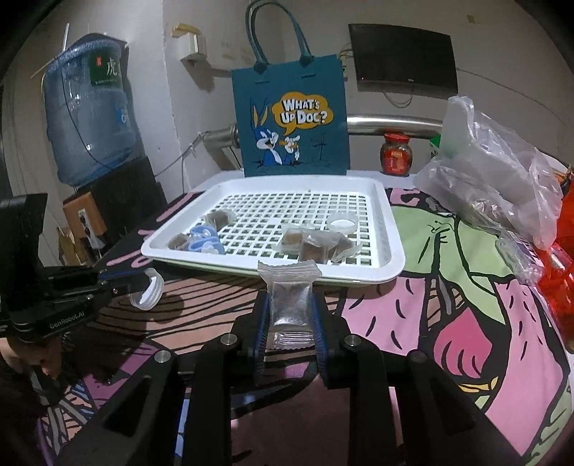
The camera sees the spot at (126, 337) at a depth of 0.17 meters.
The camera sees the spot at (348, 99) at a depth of 1.31 meters.
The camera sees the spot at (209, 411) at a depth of 0.04 meters.
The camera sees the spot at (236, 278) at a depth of 0.24 meters.
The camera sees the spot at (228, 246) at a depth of 0.27 meters.
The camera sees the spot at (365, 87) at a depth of 1.21 meters.
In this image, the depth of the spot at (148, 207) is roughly 0.53 meters.
